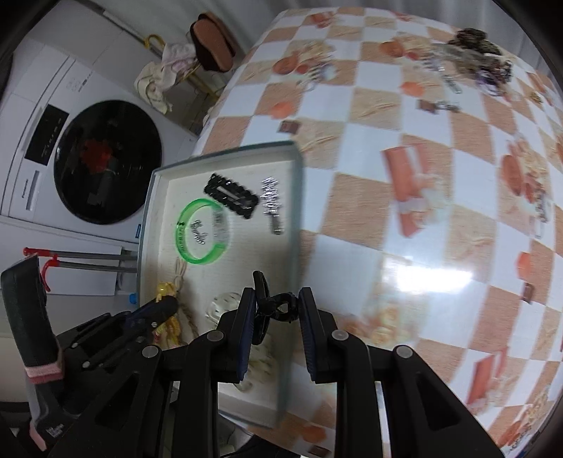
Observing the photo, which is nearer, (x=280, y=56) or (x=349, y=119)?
(x=349, y=119)

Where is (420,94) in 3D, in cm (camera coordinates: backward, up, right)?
(-17.5, 17.9, 17.8)

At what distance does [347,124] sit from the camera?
20.7 centimetres

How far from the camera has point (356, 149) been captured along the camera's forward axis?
0.200m

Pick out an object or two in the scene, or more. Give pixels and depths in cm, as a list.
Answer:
- checkered tablecloth (404, 159): 18.0 cm

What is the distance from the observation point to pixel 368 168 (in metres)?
0.193

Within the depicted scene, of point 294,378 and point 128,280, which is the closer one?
point 294,378

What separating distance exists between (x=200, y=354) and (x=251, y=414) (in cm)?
19.0

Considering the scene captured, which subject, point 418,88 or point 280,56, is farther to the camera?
point 280,56

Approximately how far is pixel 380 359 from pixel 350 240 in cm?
13.8

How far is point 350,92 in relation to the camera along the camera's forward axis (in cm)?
21.0

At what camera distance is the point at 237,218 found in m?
0.233

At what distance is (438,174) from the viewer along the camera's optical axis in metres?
0.164

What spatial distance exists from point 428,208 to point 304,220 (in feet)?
0.407

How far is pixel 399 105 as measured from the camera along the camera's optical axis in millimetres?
186

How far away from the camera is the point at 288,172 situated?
0.220m

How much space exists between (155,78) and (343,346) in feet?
2.970

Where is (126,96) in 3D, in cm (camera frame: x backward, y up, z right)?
(-54.1, 55.1, -57.5)
